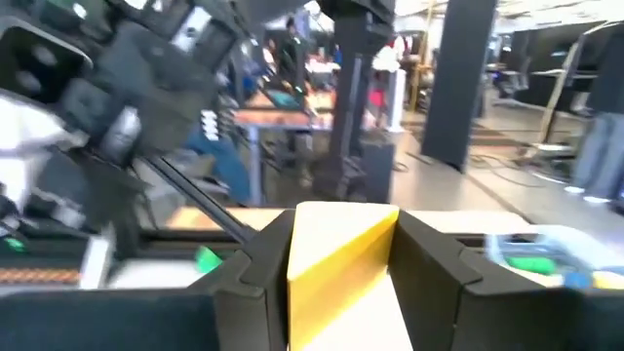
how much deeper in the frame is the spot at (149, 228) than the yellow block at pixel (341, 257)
About 52 centimetres.
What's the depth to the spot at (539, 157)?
About 353 centimetres.
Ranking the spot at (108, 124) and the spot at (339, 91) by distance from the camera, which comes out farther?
The spot at (339, 91).
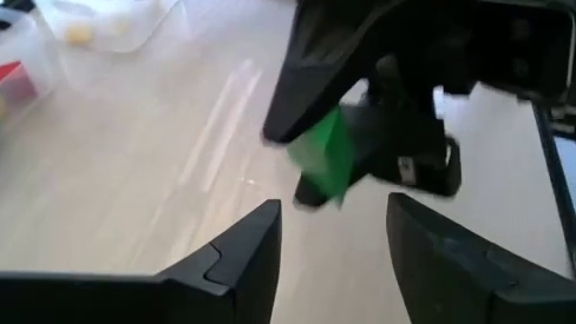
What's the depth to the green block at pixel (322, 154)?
About 14 centimetres.
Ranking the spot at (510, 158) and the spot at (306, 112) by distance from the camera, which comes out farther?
The spot at (510, 158).
